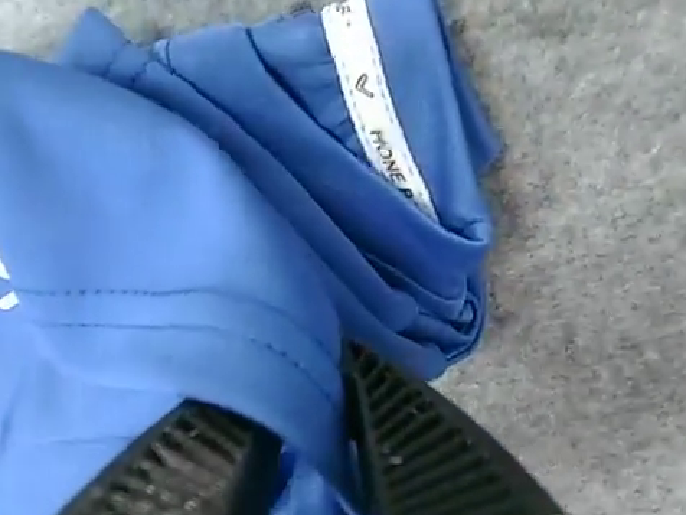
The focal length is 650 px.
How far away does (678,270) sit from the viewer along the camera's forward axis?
18.6 cm

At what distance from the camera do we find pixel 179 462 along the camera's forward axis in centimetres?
9.3

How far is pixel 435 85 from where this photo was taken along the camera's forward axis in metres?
0.143

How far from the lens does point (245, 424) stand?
10.2cm

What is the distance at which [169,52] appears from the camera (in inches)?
5.50

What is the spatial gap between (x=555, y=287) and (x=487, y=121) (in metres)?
0.055

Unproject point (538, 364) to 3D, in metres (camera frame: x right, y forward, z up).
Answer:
(0.060, 0.202, -0.033)

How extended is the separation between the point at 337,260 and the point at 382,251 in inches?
0.56

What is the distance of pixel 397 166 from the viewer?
0.150 m

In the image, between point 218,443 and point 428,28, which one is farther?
point 428,28

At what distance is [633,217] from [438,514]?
4.87 inches

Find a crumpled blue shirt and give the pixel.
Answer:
(154, 228)

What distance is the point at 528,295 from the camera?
0.190 m

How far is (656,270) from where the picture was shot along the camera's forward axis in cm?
18.6

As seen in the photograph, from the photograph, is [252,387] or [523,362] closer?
[252,387]

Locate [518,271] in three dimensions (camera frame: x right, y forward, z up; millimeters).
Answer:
(50, 187, -4)

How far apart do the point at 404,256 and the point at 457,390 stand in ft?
0.231

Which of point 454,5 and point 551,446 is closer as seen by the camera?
point 454,5
